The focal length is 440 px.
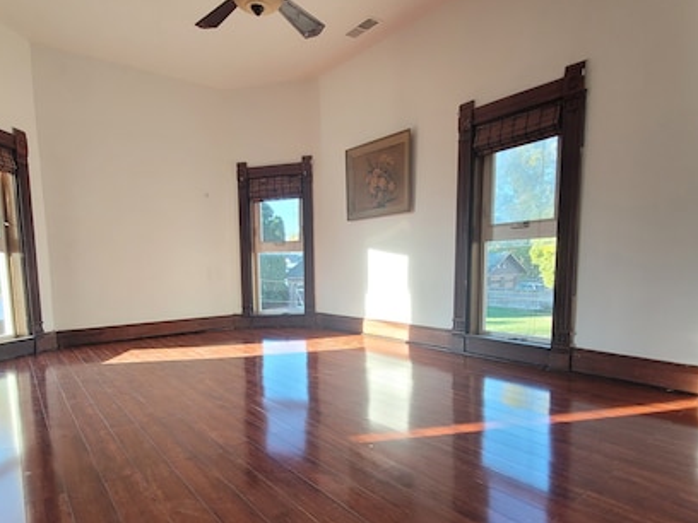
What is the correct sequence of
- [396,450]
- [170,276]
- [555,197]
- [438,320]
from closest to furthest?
[396,450]
[555,197]
[438,320]
[170,276]

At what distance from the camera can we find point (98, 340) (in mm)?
5064

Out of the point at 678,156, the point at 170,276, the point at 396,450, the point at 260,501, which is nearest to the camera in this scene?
the point at 260,501

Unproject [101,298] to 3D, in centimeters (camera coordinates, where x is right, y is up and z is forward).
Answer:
(-303, -47, 515)

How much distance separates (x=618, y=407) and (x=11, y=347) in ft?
17.6

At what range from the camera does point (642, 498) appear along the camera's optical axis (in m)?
1.65

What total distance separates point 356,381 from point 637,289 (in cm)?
216

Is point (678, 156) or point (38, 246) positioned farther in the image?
point (38, 246)

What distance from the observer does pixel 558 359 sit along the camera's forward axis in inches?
142

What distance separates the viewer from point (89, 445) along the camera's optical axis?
2125 millimetres

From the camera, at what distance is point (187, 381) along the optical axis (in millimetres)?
3322

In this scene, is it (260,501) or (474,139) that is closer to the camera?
(260,501)

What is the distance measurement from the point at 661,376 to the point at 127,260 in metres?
5.54

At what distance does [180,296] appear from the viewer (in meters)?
5.75

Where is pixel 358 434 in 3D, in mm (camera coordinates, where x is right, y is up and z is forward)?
(43, -946, 2258)

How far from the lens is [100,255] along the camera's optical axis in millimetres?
5165

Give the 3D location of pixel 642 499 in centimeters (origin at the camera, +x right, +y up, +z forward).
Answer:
(112, -93, 163)

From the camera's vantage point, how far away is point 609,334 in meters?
3.38

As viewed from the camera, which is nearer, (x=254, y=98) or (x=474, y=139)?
(x=474, y=139)

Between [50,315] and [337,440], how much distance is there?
4193 millimetres

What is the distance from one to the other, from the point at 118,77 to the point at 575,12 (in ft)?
15.9

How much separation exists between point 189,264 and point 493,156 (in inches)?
157

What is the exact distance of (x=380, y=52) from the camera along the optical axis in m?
5.24
